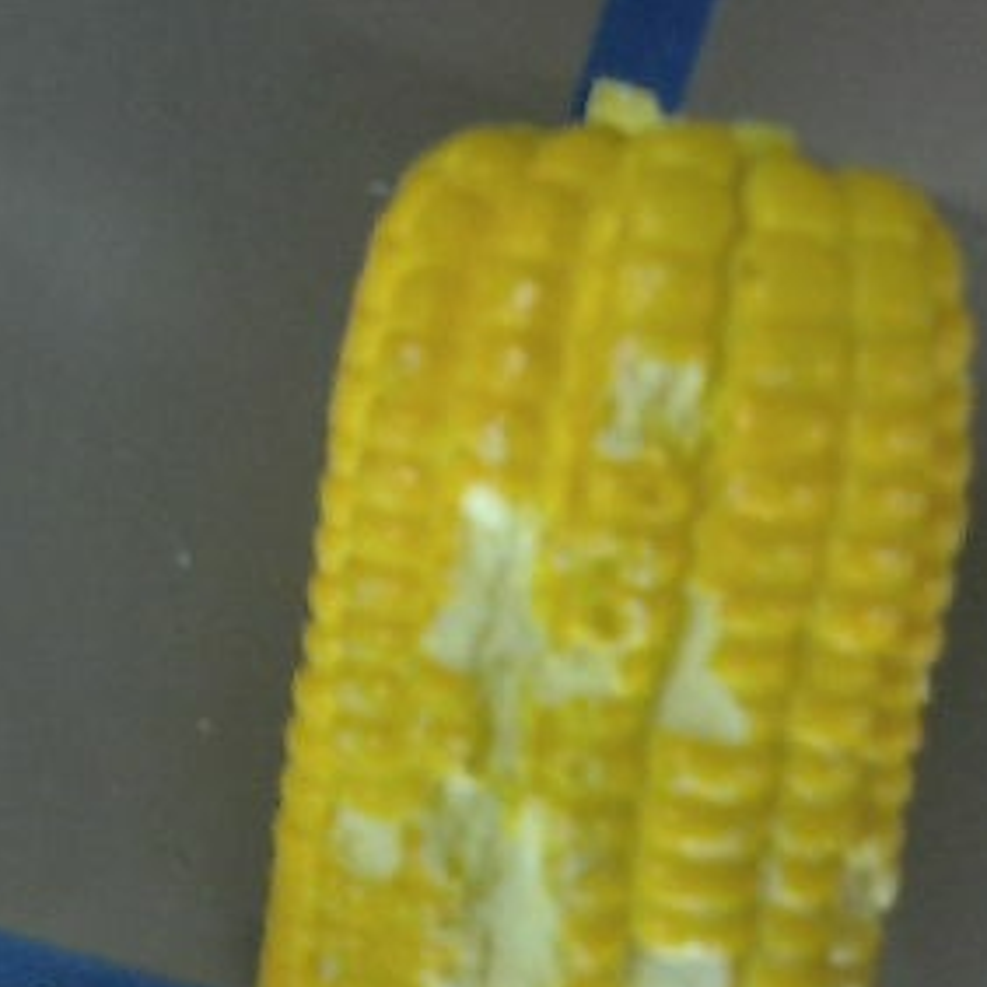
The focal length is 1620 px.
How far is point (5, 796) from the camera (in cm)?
16.2
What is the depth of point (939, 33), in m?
0.156
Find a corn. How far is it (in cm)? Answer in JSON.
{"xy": [617, 754], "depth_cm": 11.3}
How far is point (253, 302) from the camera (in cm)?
15.8
